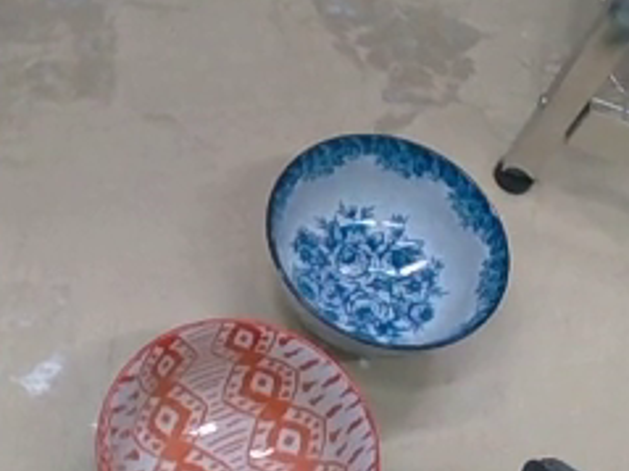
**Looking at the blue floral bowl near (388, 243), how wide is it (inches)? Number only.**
4.5

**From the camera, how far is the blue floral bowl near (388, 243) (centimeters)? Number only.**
53.3

